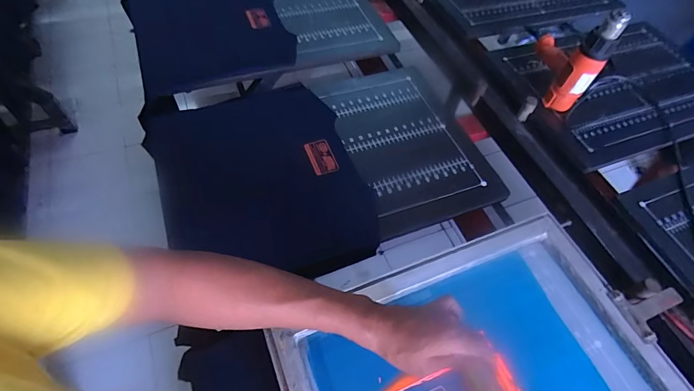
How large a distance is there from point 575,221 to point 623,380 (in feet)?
0.84

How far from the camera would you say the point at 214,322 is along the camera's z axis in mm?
384

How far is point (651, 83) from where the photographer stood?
2.889ft

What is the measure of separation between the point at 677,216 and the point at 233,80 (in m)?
0.92

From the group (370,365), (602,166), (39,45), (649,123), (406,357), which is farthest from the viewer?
(39,45)

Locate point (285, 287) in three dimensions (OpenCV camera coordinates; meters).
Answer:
(-0.065, 0.098, 0.389)

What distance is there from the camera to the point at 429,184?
0.69 meters

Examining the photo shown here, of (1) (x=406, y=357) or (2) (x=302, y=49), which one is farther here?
(2) (x=302, y=49)

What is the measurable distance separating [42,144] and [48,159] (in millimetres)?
69

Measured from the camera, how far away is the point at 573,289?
57.2 centimetres

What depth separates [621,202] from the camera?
681 mm

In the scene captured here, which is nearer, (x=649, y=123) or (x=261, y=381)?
(x=261, y=381)

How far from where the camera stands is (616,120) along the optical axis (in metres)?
0.80

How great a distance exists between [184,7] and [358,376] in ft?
3.00

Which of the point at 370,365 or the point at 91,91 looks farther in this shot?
the point at 91,91

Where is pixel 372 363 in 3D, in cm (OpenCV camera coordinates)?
(3.5, 23.3, 50.2)

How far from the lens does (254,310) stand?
0.37m

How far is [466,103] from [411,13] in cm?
36.3

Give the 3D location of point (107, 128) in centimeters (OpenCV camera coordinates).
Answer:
(-109.4, -30.6, 172.4)

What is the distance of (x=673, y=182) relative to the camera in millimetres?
710

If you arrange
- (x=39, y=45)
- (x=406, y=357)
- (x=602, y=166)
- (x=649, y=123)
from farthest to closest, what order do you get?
(x=39, y=45) → (x=649, y=123) → (x=602, y=166) → (x=406, y=357)

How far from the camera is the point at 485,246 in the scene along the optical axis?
598 millimetres

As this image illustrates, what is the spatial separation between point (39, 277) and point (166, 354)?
1143mm
